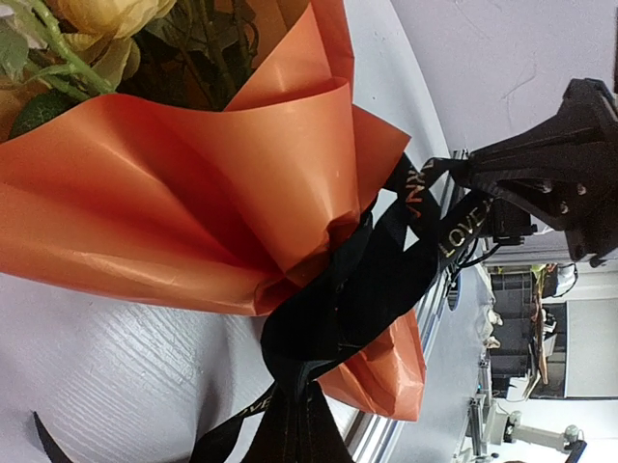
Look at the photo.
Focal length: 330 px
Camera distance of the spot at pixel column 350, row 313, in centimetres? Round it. 14 cm
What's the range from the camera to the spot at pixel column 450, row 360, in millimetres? 510 mm
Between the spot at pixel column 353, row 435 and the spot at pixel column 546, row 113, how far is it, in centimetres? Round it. 64 cm
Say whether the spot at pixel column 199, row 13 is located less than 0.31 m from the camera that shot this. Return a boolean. true
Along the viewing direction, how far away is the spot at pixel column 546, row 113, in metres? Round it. 0.49 m
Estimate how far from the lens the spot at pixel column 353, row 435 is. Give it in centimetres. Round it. 28 cm
